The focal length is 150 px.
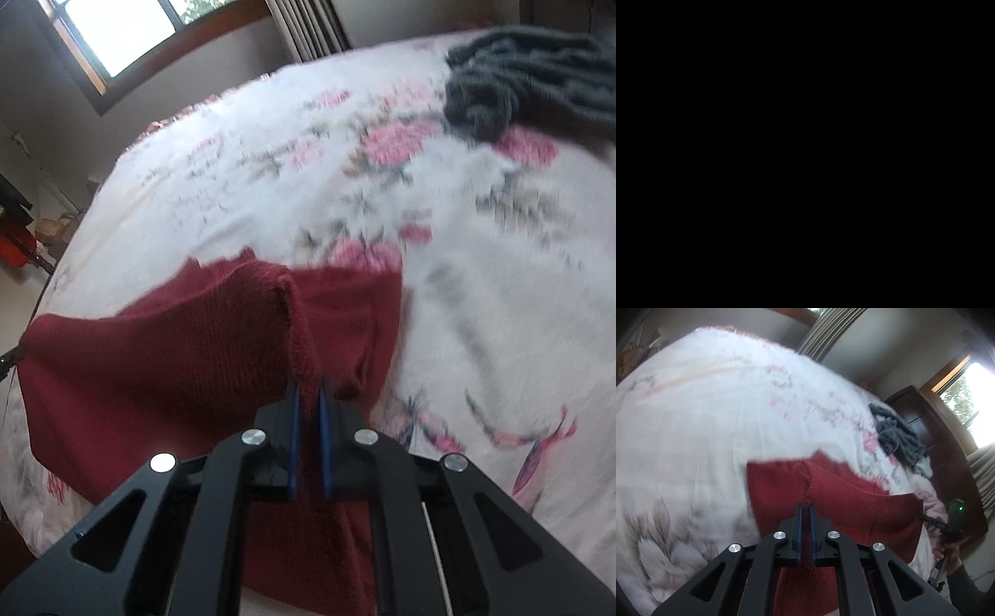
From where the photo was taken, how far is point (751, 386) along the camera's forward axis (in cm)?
42.0

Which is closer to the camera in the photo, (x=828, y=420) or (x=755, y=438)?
(x=755, y=438)

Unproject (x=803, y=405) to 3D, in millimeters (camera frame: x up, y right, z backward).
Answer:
(247, -10, -528)

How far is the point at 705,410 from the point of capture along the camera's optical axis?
26.8cm

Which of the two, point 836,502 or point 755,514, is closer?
point 836,502

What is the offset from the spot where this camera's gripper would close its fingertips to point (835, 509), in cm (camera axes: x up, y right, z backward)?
(-0.8, 3.2, -2.0)

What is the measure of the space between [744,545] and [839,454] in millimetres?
390

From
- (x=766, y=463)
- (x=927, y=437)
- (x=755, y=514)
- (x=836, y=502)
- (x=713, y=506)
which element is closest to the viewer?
(x=836, y=502)

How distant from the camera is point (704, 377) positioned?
31.1cm

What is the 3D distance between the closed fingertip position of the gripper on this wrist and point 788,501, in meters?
0.130

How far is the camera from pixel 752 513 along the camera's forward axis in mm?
222

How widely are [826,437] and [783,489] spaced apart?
285 mm

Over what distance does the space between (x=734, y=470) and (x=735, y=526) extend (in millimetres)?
105

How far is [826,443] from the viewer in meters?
0.469

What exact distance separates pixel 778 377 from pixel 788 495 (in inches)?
21.80

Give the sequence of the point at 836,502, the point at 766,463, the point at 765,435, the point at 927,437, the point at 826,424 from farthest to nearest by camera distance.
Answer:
the point at 927,437 → the point at 826,424 → the point at 765,435 → the point at 766,463 → the point at 836,502

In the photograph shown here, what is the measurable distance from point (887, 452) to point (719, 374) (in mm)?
850

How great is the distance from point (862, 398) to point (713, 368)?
1109 mm

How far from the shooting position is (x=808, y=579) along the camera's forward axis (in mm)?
105

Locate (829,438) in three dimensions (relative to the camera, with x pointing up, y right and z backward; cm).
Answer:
(10.9, 8.1, -49.5)

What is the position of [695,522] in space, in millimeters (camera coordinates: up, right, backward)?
(-78, -163, -158)

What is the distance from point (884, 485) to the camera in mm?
515

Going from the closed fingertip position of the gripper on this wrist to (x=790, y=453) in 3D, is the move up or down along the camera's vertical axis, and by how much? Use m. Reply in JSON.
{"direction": "up", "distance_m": 0.074}

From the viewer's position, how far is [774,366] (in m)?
0.594

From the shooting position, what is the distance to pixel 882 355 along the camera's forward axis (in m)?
1.292

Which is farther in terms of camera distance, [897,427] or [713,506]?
[897,427]

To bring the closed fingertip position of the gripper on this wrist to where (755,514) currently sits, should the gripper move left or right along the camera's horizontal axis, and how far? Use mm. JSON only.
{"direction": "left", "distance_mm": 83}
